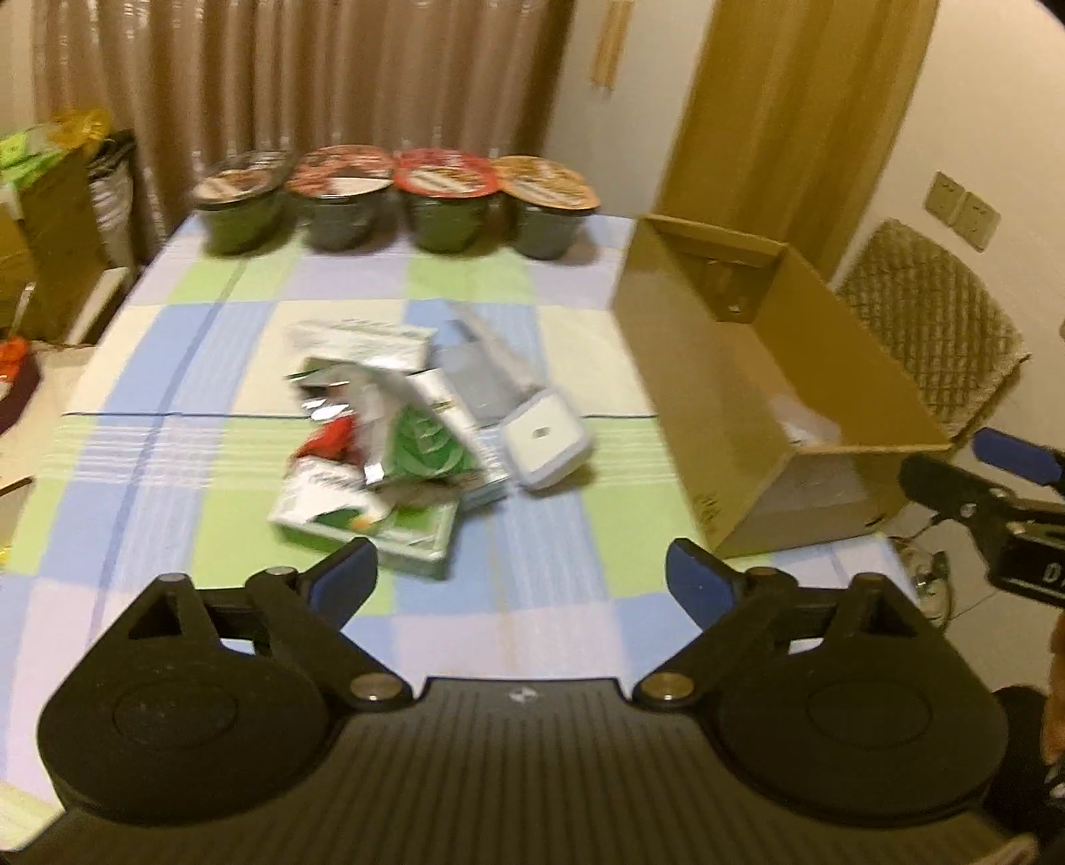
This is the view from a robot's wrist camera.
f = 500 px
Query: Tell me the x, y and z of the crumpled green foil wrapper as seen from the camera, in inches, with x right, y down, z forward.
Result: -2.5, 0.5, 12.7
